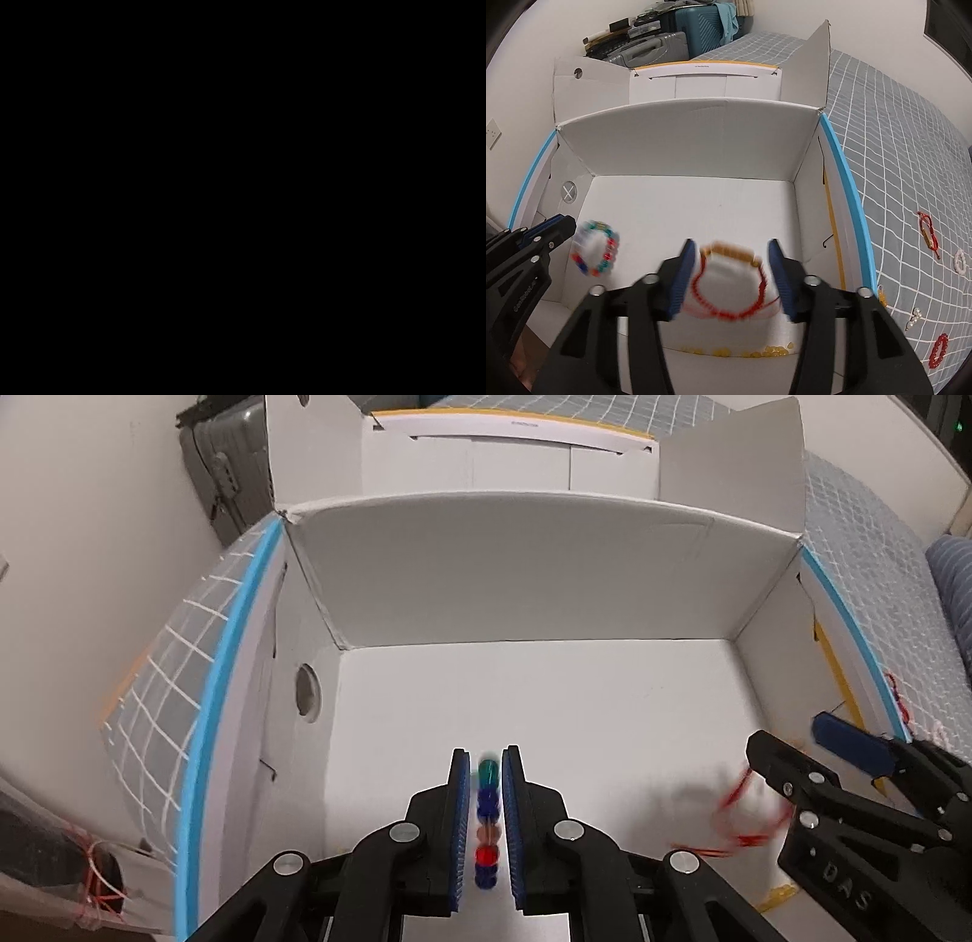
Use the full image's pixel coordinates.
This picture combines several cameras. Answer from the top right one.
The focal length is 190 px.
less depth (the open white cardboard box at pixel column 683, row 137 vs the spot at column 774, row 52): the open white cardboard box at pixel column 683, row 137
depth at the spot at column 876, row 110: 0.425 m
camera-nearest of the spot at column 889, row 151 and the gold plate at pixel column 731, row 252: the gold plate at pixel column 731, row 252
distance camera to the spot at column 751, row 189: 0.243 m
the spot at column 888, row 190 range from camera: 0.251 m
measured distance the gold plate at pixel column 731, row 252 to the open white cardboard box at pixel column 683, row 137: 0.137 m
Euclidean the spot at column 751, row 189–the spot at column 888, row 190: 0.256 m
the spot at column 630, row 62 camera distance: 0.432 m
